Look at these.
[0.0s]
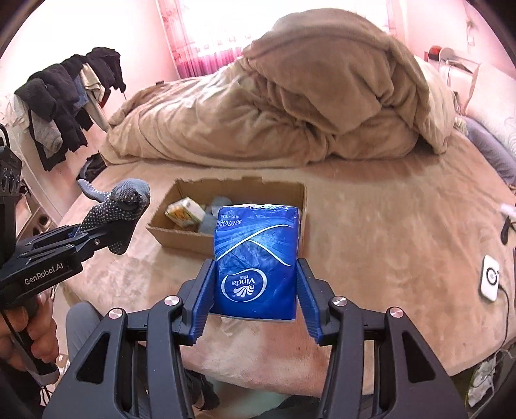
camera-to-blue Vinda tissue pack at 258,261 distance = 111 mm
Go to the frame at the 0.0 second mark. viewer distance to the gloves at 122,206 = 126 mm
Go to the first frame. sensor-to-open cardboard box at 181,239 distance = 297 mm
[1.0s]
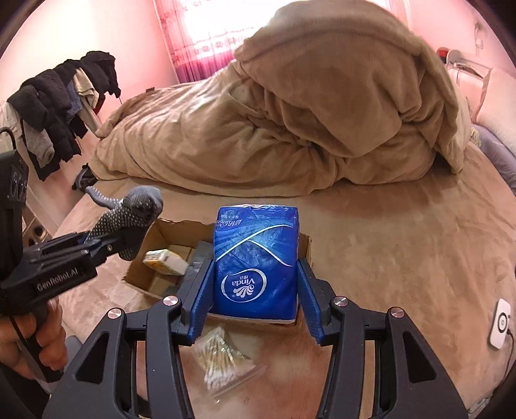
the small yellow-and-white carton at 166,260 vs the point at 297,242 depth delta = 134 mm
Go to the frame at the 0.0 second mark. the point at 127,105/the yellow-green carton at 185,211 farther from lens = The point at 127,105
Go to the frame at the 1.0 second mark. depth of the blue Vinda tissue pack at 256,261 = 109 mm
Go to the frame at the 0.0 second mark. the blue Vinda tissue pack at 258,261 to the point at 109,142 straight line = 969 mm
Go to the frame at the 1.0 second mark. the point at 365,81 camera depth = 177 mm
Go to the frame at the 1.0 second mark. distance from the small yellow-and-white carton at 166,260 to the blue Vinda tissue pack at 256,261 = 192 mm
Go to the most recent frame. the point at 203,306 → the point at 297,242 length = 65 mm
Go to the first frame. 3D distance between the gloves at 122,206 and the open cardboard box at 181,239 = 179 mm
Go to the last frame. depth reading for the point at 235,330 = 235 mm
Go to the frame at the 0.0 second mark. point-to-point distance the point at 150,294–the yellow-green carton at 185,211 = 162 mm
